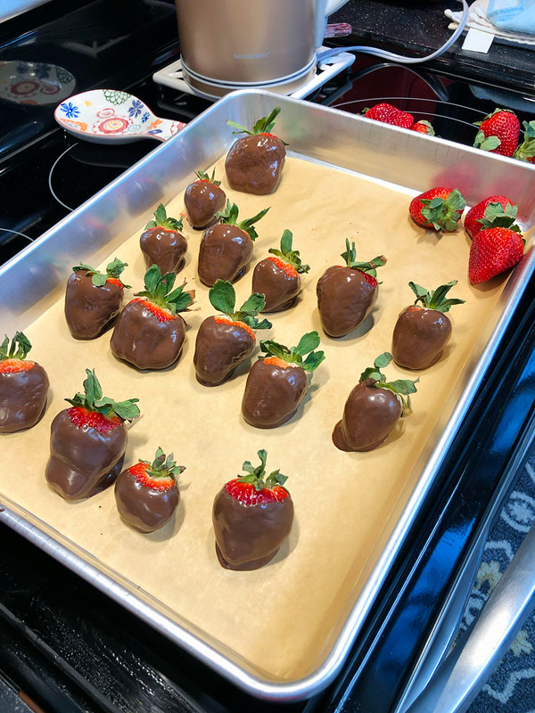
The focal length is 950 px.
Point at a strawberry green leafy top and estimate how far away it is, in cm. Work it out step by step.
Position in the image: (103, 402)
Endpoints: (78, 392), (137, 415)
Size in pixels = √((137 − 78)² + (415 − 392)²) = 63 px
Real size ≈ 4.1 cm
Depth = focal length × real size ÷ size in pixels = 950 × 4.1 ÷ 63 = 61.8 cm
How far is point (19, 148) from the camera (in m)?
0.91
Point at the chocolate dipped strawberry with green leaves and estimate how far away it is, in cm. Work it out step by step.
Position in the image: (88, 441)
Endpoints: (68, 499), (94, 369)
Size in pixels = √((94 − 68)² + (499 − 369)²) = 133 px
Real size ≈ 8.6 cm
Depth = focal length × real size ÷ size in pixels = 950 × 8.6 ÷ 133 = 61.4 cm
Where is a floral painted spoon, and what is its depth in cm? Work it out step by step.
Position in the image: (112, 118)
Endpoints: (55, 110), (184, 126)
Size in pixels = √((184 − 55)² + (126 − 110)²) = 130 px
Real size ≈ 12.4 cm
Depth = focal length × real size ÷ size in pixels = 950 × 12.4 ÷ 130 = 90.6 cm
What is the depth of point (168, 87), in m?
1.00
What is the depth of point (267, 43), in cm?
86.7
